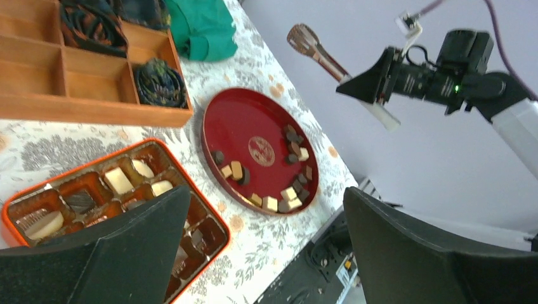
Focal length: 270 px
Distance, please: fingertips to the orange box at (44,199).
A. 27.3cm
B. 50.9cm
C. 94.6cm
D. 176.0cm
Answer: A
